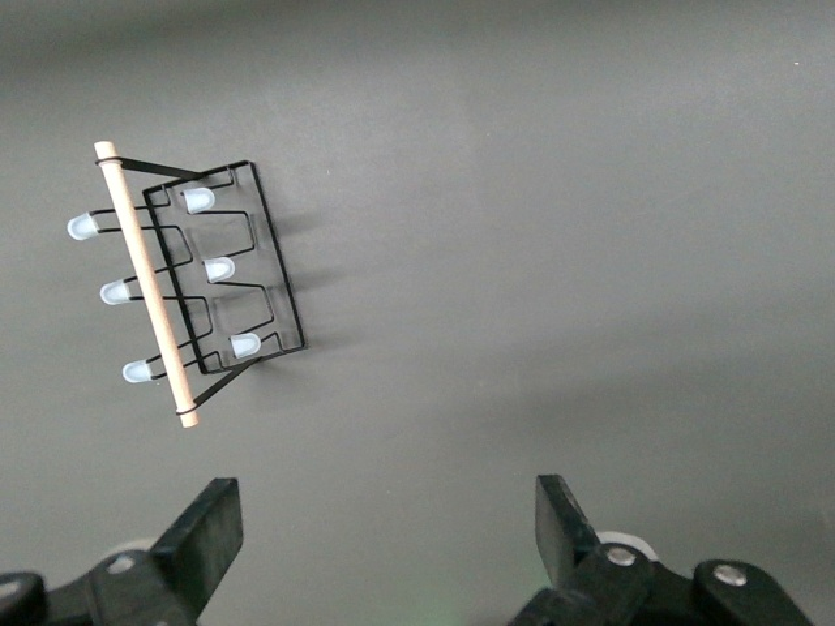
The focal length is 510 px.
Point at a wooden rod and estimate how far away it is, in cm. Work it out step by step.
Position in the image: (108, 159)
Opposite edges: (102, 141), (192, 425)
Size in the image = sqrt((192 - 102)^2 + (425 - 141)^2) = 298 px
Physical size ≈ 25.3 cm
Depth = focal length * physical size / size in the image = 510 * 25.3 / 298 = 43.3 cm
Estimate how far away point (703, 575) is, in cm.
9.7
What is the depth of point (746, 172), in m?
0.581
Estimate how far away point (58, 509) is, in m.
0.656
